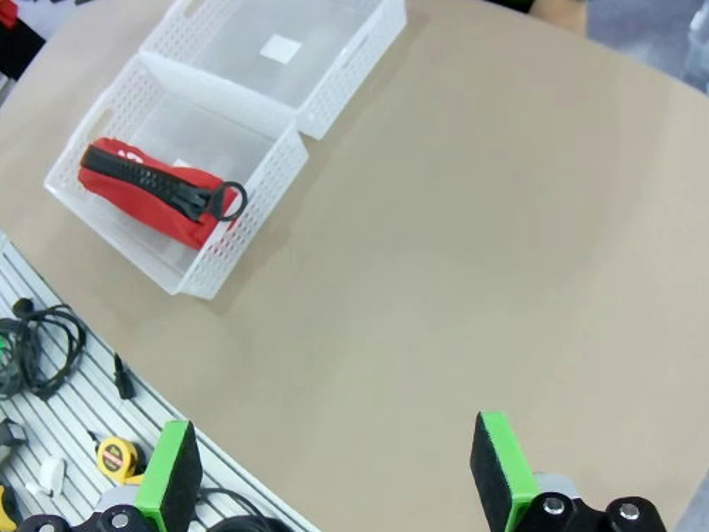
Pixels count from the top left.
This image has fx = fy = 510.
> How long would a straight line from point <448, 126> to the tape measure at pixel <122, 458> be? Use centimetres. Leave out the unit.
58.6
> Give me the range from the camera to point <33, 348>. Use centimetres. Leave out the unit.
75.7
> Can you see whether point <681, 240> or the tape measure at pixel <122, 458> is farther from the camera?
tape measure at pixel <122, 458>
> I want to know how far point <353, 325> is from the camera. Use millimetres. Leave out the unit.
492
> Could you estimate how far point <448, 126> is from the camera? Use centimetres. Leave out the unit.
52.9
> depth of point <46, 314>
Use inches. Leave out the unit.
29.9
